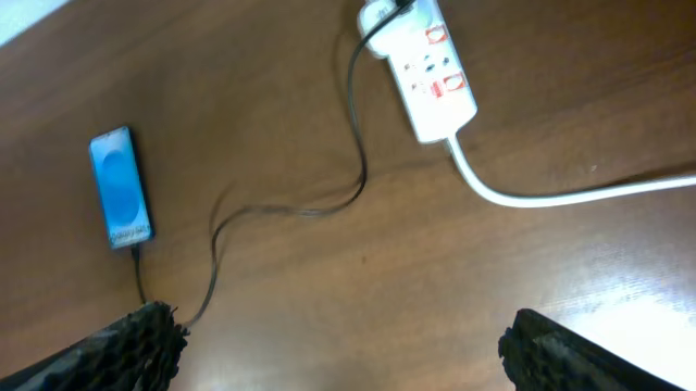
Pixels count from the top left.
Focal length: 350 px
fingertip distance (the white adapter near <411, 41>) ... 35.2 cm
